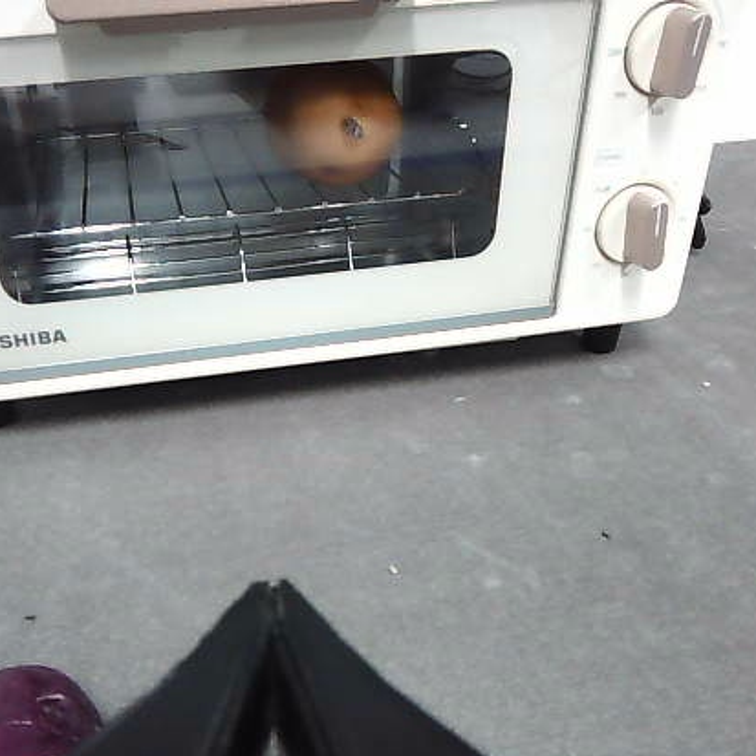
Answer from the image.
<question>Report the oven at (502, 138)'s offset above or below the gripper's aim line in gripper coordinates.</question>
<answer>67 mm up</answer>
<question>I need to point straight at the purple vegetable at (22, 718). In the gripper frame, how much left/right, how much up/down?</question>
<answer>63 mm left, 69 mm down</answer>
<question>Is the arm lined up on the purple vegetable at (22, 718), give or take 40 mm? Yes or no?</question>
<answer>no</answer>
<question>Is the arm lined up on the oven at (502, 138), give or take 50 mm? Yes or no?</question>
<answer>no</answer>
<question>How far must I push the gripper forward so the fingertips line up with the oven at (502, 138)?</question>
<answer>279 mm</answer>
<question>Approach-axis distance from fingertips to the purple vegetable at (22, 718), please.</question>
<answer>68 mm</answer>
